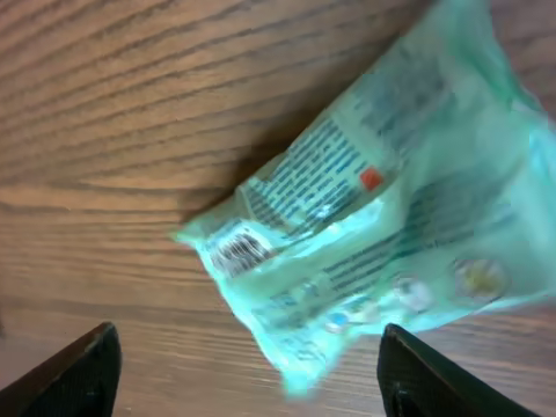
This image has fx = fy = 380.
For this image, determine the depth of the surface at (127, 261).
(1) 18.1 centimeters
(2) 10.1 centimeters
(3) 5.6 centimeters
(1) 18.1 centimeters
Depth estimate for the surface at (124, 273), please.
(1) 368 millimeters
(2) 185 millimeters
(2) 185 millimeters
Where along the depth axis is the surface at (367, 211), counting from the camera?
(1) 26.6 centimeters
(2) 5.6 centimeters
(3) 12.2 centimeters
(3) 12.2 centimeters
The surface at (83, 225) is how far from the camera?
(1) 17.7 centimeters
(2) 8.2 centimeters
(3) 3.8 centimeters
(1) 17.7 centimeters
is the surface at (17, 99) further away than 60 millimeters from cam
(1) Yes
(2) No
(1) Yes
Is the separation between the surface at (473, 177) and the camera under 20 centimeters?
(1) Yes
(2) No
(1) Yes
